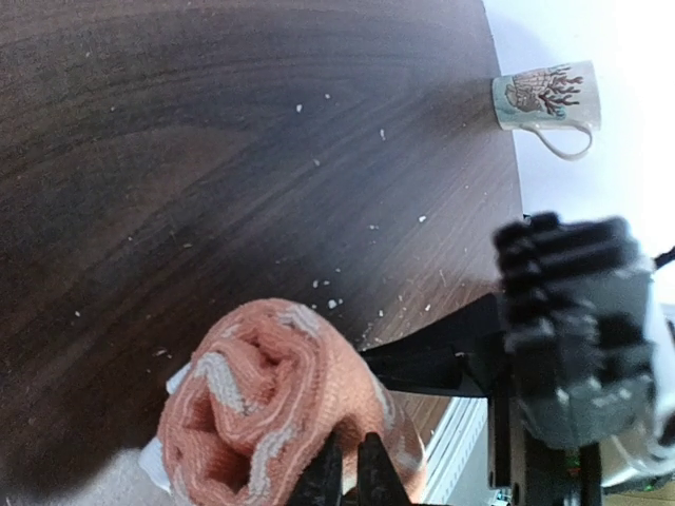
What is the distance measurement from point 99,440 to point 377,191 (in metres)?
0.173

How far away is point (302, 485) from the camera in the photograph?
6.5 centimetres

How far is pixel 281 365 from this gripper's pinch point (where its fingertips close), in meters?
0.033

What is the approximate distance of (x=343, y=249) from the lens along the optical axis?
172 mm

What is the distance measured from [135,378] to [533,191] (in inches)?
25.74

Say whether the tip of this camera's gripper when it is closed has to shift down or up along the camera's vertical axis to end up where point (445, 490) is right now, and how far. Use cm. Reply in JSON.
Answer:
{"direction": "down", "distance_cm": 19.2}

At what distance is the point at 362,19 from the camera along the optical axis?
17.6cm

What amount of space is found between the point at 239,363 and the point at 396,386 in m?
0.095

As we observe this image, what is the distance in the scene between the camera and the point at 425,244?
24.5cm

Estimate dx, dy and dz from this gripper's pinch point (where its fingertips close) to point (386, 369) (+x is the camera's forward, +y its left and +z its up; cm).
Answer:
(5.4, -1.6, 0.8)

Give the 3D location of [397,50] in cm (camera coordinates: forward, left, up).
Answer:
(20.7, -3.4, 14.3)

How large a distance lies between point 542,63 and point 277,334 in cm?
59.0

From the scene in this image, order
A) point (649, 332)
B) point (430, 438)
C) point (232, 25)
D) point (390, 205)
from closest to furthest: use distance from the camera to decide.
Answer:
point (649, 332)
point (232, 25)
point (390, 205)
point (430, 438)

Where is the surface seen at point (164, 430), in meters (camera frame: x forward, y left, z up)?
(0.081, 0.050, -0.046)

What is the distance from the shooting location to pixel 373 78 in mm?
187

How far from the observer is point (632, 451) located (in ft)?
0.274

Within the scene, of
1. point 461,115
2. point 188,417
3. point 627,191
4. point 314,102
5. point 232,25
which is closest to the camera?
point 188,417

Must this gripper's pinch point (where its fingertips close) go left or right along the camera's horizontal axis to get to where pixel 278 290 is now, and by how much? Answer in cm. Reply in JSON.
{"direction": "left", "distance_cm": 2.8}

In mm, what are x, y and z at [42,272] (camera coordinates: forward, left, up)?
(71, 82, -2)

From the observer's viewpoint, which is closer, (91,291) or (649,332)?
(649,332)

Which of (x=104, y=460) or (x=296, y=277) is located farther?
(x=296, y=277)

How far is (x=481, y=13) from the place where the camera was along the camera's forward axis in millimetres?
386

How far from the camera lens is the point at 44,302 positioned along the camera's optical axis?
7.2 cm

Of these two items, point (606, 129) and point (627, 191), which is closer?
point (606, 129)

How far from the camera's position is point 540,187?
0.565 meters

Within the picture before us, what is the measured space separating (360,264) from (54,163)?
14.5cm

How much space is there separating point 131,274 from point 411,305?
17.7 centimetres
